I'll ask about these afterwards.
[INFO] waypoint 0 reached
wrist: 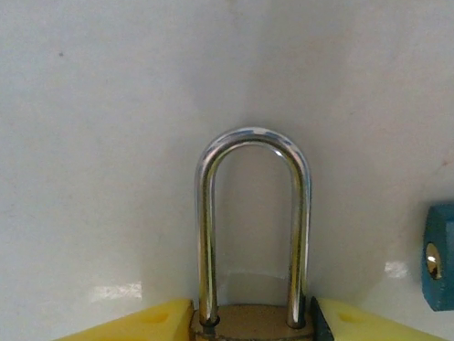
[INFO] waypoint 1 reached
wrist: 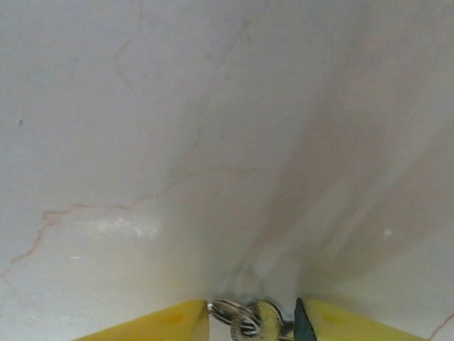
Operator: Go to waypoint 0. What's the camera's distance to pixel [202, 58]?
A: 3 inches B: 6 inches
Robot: A
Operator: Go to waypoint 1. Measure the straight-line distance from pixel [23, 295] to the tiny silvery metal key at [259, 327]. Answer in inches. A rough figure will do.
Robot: 3 inches
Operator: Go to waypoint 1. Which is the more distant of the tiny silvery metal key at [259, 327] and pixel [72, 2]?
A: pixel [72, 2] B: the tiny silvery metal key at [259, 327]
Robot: B
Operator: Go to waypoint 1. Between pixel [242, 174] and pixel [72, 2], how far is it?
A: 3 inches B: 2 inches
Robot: B
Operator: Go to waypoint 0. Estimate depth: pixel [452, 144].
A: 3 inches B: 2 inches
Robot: A
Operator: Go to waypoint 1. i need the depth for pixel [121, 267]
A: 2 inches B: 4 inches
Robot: B
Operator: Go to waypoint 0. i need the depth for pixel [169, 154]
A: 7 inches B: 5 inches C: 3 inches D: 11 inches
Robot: C
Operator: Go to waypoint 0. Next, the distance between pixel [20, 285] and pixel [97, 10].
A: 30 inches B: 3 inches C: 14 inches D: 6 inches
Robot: B
